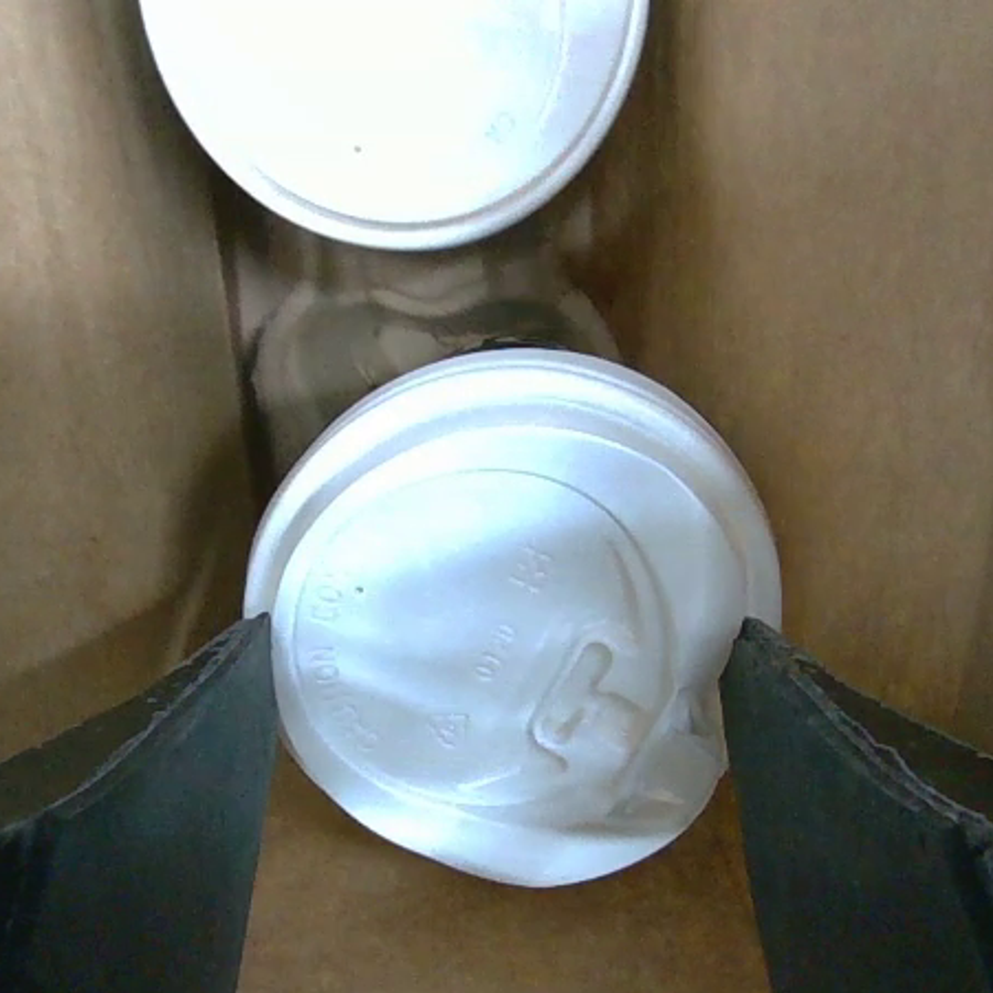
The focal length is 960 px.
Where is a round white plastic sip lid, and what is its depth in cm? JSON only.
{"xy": [514, 551], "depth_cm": 14.0}
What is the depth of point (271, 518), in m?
0.145
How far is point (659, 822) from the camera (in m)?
0.150
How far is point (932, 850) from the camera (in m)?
0.073
